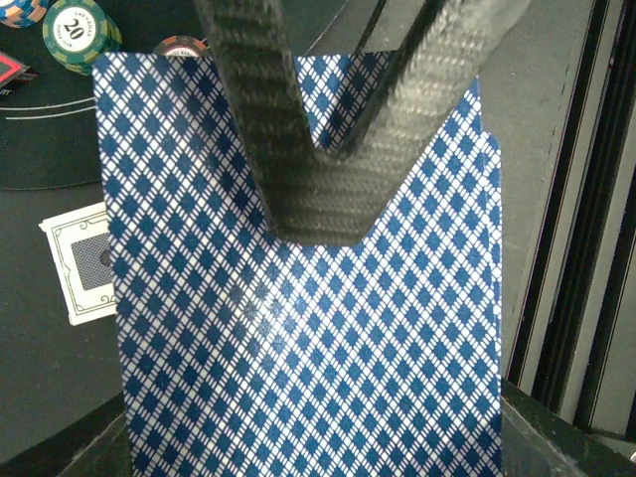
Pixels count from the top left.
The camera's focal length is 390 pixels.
- Taking depth into account, what's the distance between pixel x=21, y=175 and pixel x=448, y=324? Give it in centimeters. Reply in plain English.
- The real-world distance between pixel x=21, y=175 and pixel x=448, y=324 is approximately 28.3 cm.
- Camera-to-pixel x=466, y=337 range? Give it in centimeters. Reply in plain English.
- Relative to the camera, pixel x=466, y=337 sits at a depth of 6.5 cm.
- In this image, which is closer: pixel x=538, y=94 or pixel x=387, y=232? Reply in plain English.
- In this photo, of pixel x=538, y=94 and pixel x=387, y=232, the one closer to the camera is pixel x=387, y=232.
- Estimate the distance that separates pixel x=538, y=94 and pixel x=387, y=232. Give it in centimeters. Reply in plain English.
- As the crow flies, pixel x=538, y=94 to pixel x=387, y=232 is 22.0 cm.
- I'd like to know which is nearer the camera: pixel x=448, y=324 or pixel x=21, y=175. Reply in plain English.
- In the comparison between pixel x=448, y=324 and pixel x=21, y=175, the closer to the camera is pixel x=448, y=324.
